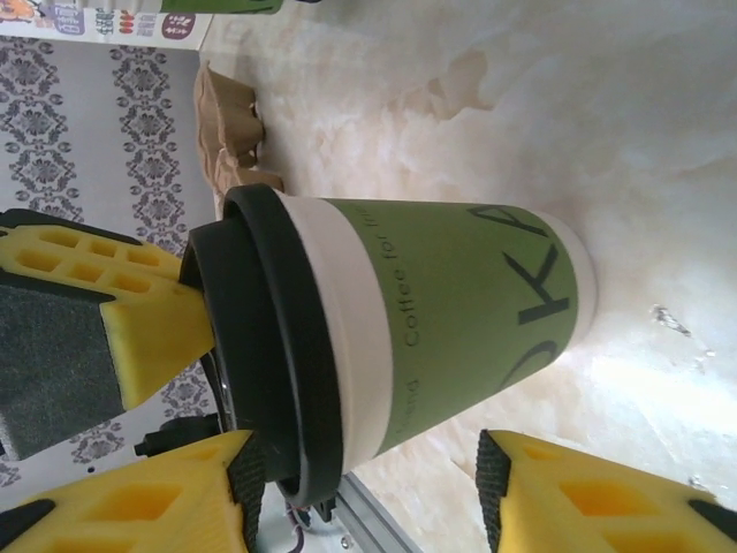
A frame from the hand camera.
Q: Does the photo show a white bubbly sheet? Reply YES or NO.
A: NO
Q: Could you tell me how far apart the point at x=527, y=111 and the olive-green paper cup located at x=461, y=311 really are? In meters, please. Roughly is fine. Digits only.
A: 0.10
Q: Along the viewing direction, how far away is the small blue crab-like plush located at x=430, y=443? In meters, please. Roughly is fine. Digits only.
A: no small blue crab-like plush in view
